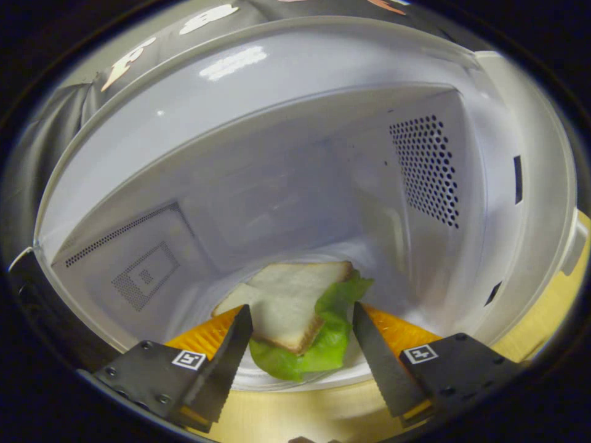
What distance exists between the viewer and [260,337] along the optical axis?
129 mm

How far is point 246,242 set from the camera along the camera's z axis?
12.88 inches

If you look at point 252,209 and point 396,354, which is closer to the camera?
point 396,354

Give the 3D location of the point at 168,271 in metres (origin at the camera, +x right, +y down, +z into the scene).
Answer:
(-0.195, 0.084, 0.249)

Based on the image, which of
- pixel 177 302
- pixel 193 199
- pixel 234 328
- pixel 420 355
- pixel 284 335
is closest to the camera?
pixel 420 355

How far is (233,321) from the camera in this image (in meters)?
0.111

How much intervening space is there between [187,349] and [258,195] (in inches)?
10.66

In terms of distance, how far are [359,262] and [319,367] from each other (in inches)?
6.22

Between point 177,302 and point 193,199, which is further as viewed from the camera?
point 193,199

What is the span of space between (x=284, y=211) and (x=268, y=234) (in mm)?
50

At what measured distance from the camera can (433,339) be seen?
65mm

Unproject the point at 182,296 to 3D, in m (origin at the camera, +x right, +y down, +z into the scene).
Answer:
(-0.169, 0.126, 0.241)

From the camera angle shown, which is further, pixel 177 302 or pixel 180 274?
pixel 180 274

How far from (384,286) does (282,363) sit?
0.428 ft

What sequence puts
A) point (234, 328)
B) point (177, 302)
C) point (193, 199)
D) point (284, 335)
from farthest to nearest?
1. point (193, 199)
2. point (177, 302)
3. point (284, 335)
4. point (234, 328)

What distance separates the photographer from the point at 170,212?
0.287 metres

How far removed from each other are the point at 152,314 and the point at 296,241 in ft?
0.847

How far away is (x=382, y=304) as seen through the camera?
160 mm

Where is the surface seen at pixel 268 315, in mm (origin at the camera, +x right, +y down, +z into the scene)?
(-23, 91, 151)

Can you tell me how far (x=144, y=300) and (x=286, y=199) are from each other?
0.275 meters

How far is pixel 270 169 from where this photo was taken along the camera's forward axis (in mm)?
301

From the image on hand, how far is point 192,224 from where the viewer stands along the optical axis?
0.315 meters

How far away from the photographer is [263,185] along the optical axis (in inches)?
12.09
